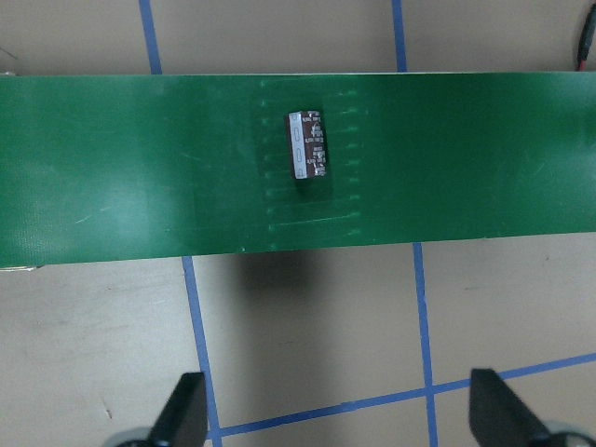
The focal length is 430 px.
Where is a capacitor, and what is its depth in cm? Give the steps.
Position in the image: (306, 145)
Edge pixels: (303, 111), (311, 178)
Apparent size = sqrt((311 - 303)^2 + (178 - 111)^2) = 67 px
Real size ≈ 5.5 cm
Distance from the camera = focal length * real size / apparent size = 430 * 5.5 / 67 = 35.3 cm
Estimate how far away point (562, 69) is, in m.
0.465
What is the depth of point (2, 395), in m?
0.427
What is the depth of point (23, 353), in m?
0.425
